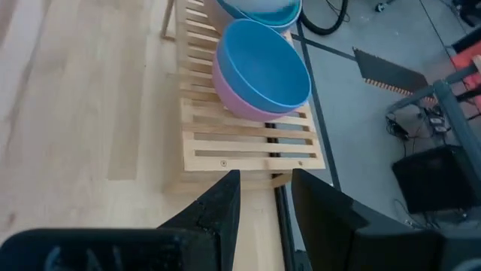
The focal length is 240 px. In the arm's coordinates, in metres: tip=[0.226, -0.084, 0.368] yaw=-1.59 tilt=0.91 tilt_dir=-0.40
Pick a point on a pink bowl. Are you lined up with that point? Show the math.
Pink bowl: pixel (236, 105)
Where the gripper would land if lowered vertically: (152, 237)
Error right in the picture: about 0.053 m
Error up in the picture: about 0.149 m
Picture right, in the arm's axes = (cos(yaw), sin(yaw)) = (cos(-1.59), sin(-1.59)) = (-0.019, -1.000)
Picture up, in the arm's axes = (-sin(yaw), cos(yaw)) = (1.000, -0.019)
Move = error right * picture right + error up * picture up = 0.053 * (-0.019, -1.000) + 0.149 * (1.000, -0.019) = (0.148, -0.056) m
Target = tip + move = (0.226, -0.084) + (0.148, -0.056) = (0.374, -0.140) m
Distance to move = sqrt(0.148^2 + (-0.056)^2) = 0.158 m
Lined up (within 0.02 m)? 0.158 >= 0.02, so no
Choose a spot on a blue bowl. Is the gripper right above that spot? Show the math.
Blue bowl: pixel (263, 68)
Where the gripper would land if lowered vertically: (152, 237)
Error right in the picture: about 0.100 m
Error up in the picture: about 0.235 m
Picture right, in the arm's axes = (cos(yaw), sin(yaw)) = (cos(-1.59), sin(-1.59)) = (-0.019, -1.000)
Picture up, in the arm's axes = (-sin(yaw), cos(yaw)) = (1.000, -0.019)
Move = error right * picture right + error up * picture up = 0.100 * (-0.019, -1.000) + 0.235 * (1.000, -0.019) = (0.233, -0.104) m
Target = tip + move = (0.226, -0.084) + (0.233, -0.104) = (0.459, -0.188) m
Distance to move = sqrt(0.233^2 + (-0.104)^2) = 0.255 m
Lined up (within 0.02 m)? 0.255 >= 0.02, so no
